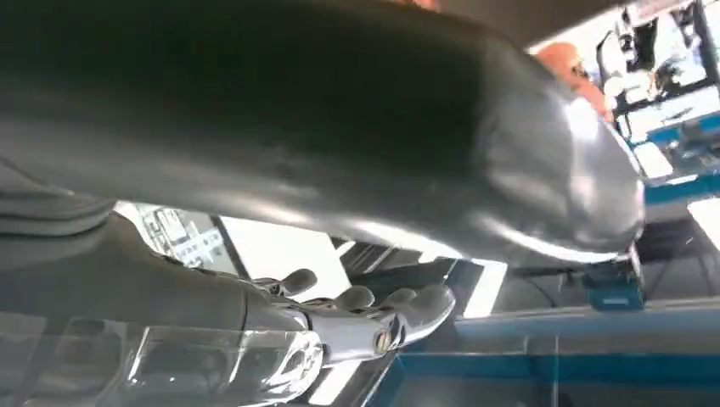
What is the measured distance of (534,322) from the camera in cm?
257.6

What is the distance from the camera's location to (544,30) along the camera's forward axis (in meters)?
0.298

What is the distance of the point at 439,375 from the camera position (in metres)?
2.693

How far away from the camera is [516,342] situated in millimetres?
2712

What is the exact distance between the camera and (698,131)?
3593 mm

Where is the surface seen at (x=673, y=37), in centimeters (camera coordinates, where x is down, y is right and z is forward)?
(-155.6, 287.5, 334.4)

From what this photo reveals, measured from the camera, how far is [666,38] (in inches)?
132.59

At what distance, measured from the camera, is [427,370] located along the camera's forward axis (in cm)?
271.2

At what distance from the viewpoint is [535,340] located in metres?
2.623

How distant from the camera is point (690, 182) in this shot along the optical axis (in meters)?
3.563

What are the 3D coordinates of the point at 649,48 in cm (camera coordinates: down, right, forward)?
(-150.6, 275.1, 345.8)

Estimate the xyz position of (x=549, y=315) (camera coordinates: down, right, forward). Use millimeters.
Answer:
(754, 1299, 2509)

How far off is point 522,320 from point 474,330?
399 mm
